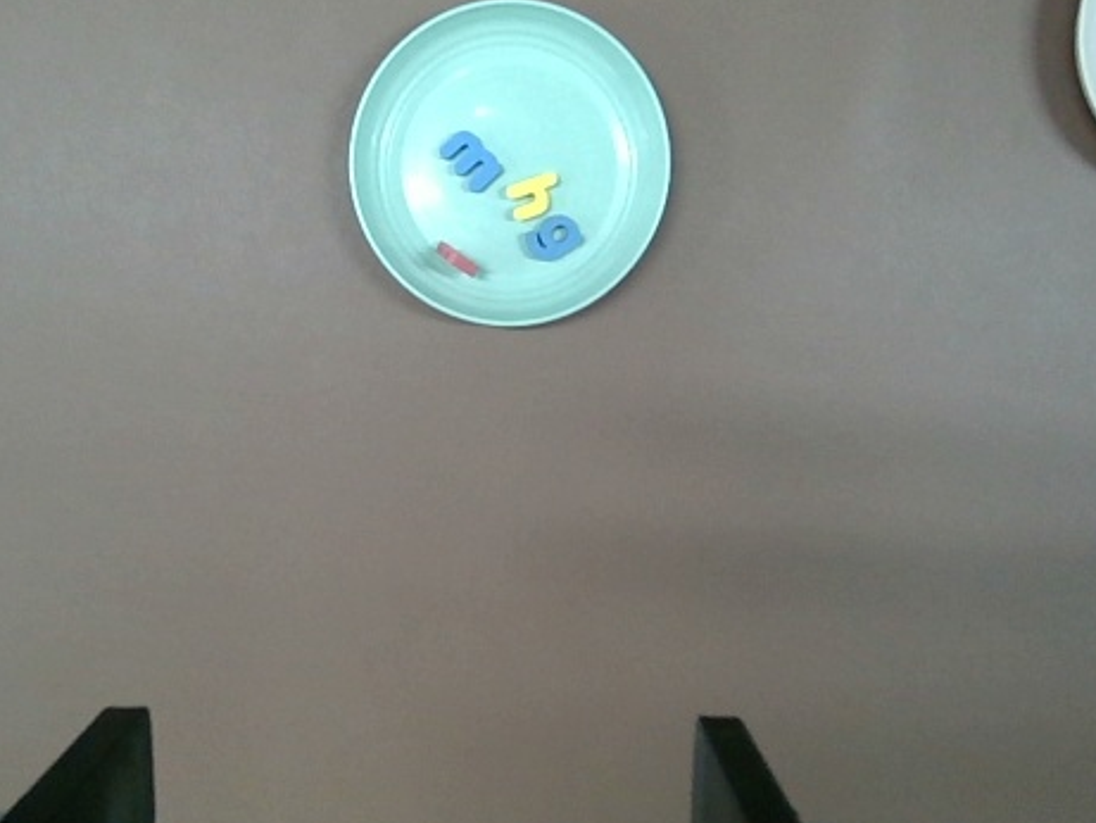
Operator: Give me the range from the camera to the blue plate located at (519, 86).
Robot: That's 58.6 centimetres.
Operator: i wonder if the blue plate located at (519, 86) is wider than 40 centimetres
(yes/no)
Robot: No.
